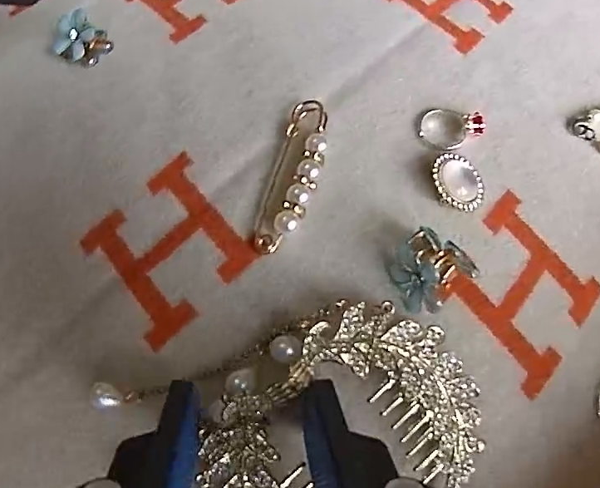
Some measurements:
the point at (71,379) camera depth ... 134 millimeters.
the point at (215,376) camera depth ... 133 millimeters.
the point at (147,229) depth value ... 151 millimeters.
nearer to lens (the point at (548,219) / the point at (377,483)) ... The point at (377,483).
the point at (309,270) z-depth ... 145 millimeters.
lens-to-point at (179,366) distance ... 135 millimeters.
